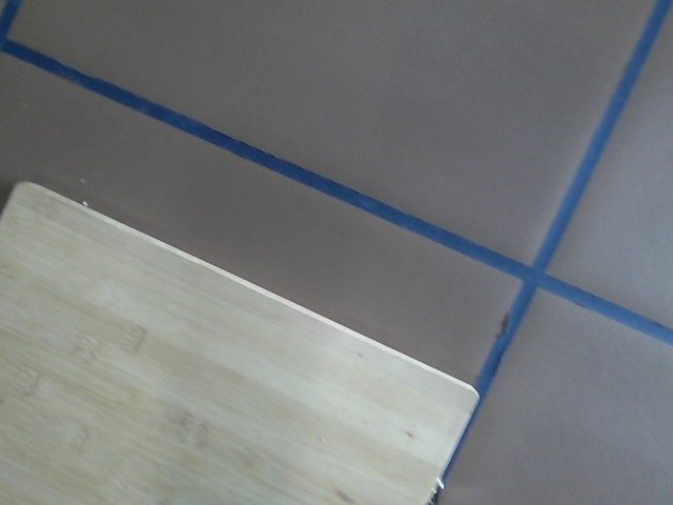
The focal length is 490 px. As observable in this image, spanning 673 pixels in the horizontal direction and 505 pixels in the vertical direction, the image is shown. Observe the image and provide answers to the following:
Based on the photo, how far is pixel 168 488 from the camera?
321 millimetres

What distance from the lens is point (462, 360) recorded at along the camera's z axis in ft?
1.078

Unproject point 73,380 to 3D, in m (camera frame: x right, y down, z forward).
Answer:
(-0.175, 0.086, 0.322)

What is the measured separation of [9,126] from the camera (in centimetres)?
33.6

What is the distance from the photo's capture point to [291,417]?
1.051ft

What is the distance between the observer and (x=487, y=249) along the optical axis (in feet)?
1.077

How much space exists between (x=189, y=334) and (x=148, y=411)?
58 mm

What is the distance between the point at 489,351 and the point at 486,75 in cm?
18.8

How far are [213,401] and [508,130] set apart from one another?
0.880 ft

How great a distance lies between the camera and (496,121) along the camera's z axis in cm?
33.1

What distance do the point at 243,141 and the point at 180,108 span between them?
4.9 centimetres

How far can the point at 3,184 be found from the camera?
336 mm

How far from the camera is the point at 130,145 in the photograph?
334 millimetres

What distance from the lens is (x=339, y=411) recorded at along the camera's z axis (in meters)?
0.320

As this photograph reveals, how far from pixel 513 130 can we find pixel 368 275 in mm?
139

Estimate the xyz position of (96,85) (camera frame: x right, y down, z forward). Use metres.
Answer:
(-0.167, -0.114, 0.336)

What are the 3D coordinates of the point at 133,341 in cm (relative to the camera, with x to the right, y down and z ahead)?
(-13.6, 6.0, 32.2)

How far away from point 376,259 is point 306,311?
0.195 feet
